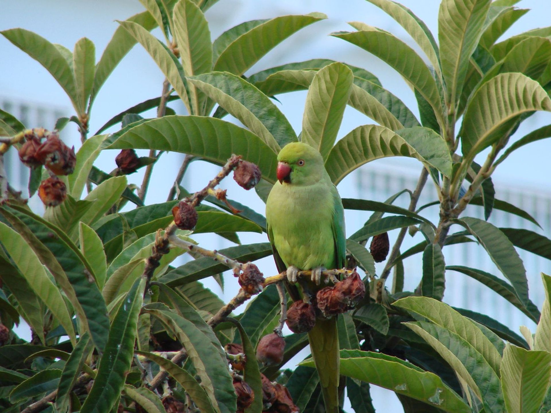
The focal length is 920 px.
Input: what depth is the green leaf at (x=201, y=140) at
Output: about 113.7 cm
